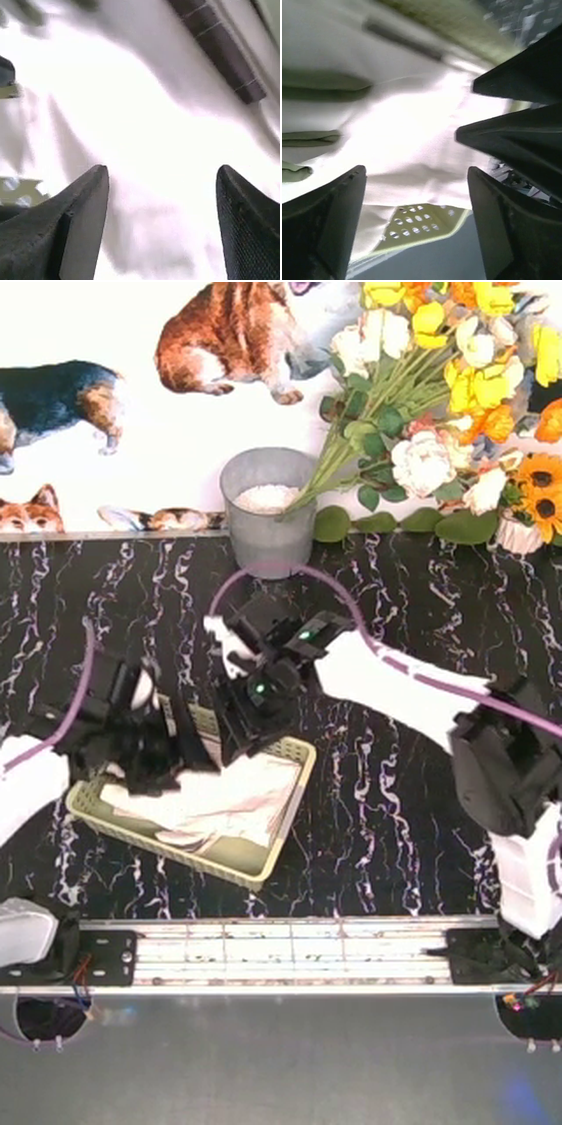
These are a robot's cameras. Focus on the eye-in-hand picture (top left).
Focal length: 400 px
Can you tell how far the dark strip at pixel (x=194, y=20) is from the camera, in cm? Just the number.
14.1
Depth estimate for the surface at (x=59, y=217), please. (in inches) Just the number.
3.7
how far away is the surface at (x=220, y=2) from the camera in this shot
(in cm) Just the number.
13.9
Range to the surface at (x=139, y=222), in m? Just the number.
0.210
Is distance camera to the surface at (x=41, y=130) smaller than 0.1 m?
no
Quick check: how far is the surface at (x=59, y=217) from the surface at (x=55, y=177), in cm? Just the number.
13.5
